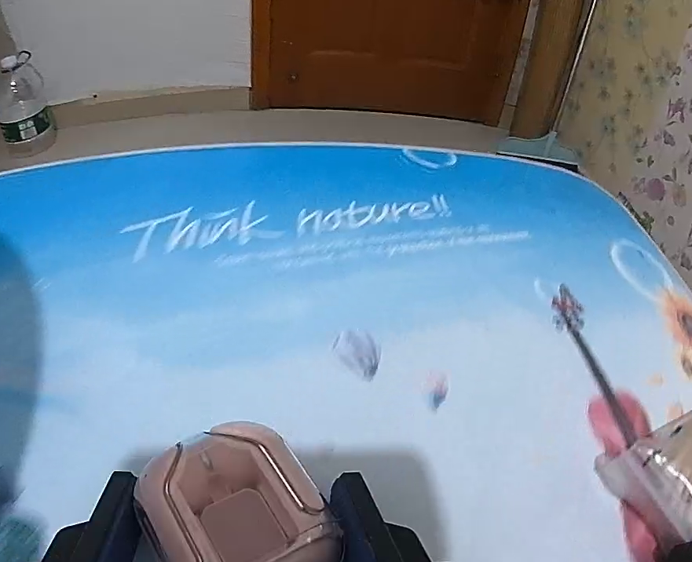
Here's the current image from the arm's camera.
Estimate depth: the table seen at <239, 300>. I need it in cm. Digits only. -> 16.8
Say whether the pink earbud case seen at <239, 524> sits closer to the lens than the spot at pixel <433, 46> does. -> yep
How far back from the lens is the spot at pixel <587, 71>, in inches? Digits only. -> 51.1
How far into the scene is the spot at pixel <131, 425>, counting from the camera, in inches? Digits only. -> 4.9
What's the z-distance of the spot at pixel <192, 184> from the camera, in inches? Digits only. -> 8.6
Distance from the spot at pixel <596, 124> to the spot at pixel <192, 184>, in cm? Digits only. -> 147.3
